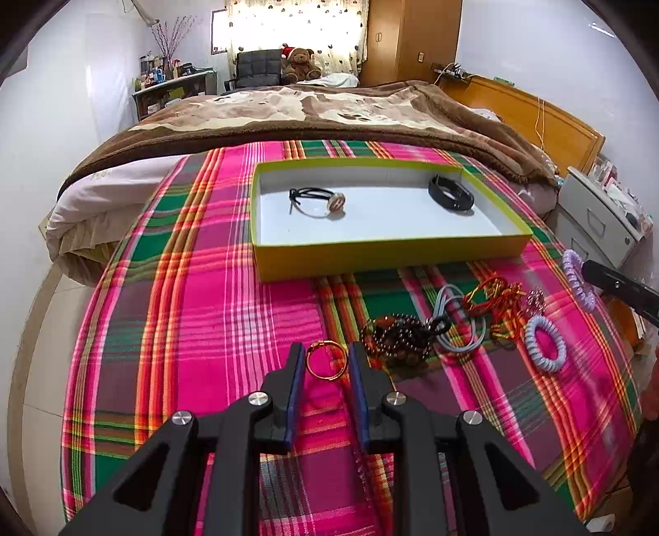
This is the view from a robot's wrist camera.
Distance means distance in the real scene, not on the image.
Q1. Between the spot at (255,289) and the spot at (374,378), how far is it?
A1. 11cm

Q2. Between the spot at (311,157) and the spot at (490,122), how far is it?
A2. 99cm

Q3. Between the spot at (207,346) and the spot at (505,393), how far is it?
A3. 20cm

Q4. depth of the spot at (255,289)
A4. 17cm

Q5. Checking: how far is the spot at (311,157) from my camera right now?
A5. 35cm

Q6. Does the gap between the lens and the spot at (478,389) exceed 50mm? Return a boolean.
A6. true

